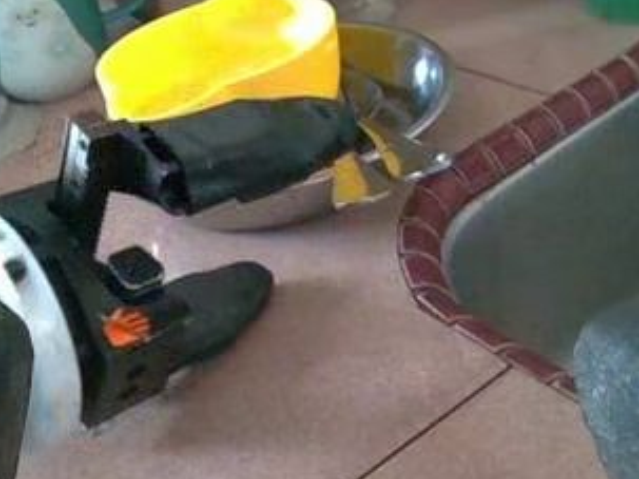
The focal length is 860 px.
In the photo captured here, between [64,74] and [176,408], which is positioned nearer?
[176,408]

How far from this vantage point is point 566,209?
1.296 ft

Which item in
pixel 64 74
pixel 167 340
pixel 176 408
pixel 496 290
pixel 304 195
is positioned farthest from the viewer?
pixel 64 74

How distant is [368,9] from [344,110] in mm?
246

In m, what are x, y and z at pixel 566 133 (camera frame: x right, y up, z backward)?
(0.107, 0.046, -0.382)

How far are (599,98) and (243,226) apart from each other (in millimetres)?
176

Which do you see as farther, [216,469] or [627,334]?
[216,469]

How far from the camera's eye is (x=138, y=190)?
0.23m

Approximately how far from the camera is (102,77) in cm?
36.4

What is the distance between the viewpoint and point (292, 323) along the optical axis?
29.1 cm

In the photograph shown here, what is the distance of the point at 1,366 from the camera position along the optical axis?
0.291 feet

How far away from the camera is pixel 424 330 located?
27.8cm

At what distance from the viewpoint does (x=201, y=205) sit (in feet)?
0.73

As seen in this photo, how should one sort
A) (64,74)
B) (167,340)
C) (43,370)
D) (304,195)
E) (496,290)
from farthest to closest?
1. (64,74)
2. (496,290)
3. (304,195)
4. (167,340)
5. (43,370)

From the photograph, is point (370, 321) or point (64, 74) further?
point (64, 74)

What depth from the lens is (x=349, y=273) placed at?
308 mm

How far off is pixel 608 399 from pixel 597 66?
345mm

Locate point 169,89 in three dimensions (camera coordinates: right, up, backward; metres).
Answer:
(-0.068, 0.068, -0.378)

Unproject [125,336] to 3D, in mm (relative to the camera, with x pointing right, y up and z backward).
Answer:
(-52, -26, -218)

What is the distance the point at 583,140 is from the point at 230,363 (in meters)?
0.20

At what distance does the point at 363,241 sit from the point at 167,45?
0.15 metres

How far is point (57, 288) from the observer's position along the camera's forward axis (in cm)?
21.1

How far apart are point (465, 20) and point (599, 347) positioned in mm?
403
